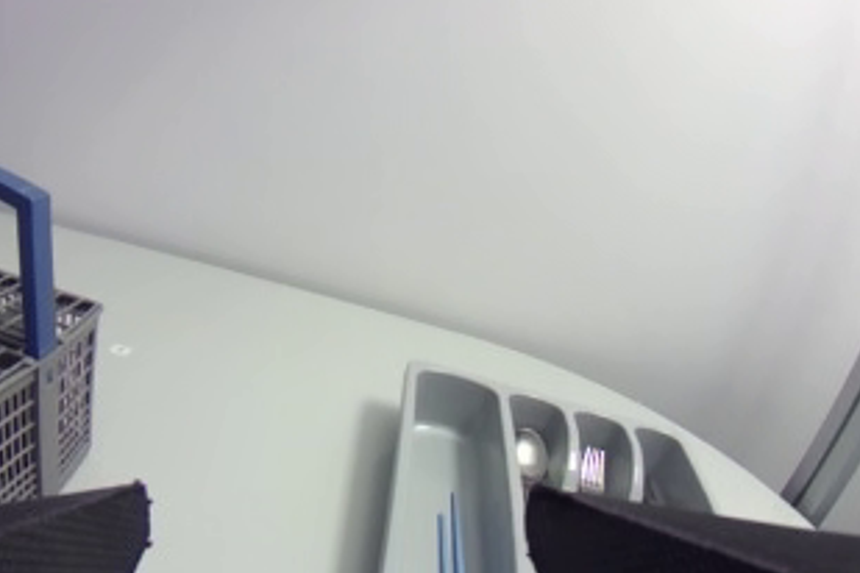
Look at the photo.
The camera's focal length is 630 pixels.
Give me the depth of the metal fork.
55.0 cm
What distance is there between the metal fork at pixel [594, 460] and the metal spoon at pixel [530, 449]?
7.1 cm
